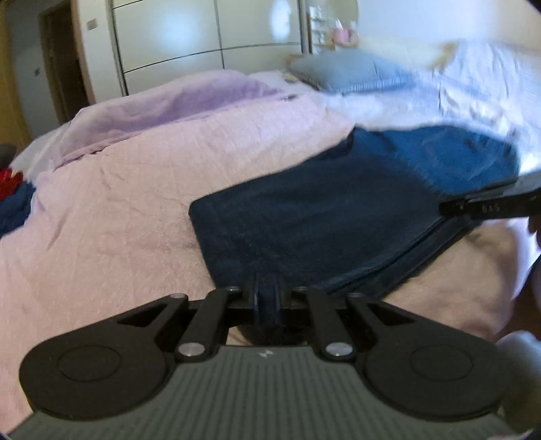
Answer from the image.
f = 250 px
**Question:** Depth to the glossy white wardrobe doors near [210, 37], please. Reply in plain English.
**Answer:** In this image, the depth of the glossy white wardrobe doors near [210, 37] is roughly 172.1 centimetres.

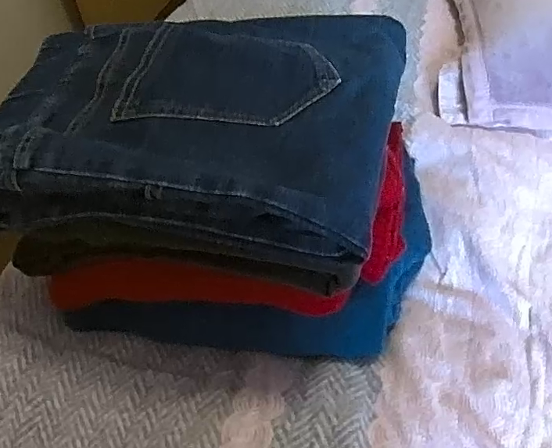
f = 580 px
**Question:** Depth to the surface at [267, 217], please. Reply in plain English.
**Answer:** In this image, the depth of the surface at [267, 217] is roughly 32.5 centimetres.

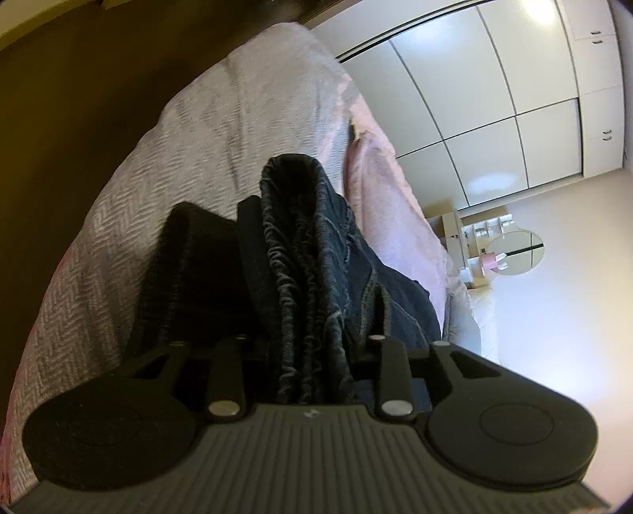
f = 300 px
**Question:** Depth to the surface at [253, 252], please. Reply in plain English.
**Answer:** In this image, the depth of the surface at [253, 252] is roughly 13.2 centimetres.

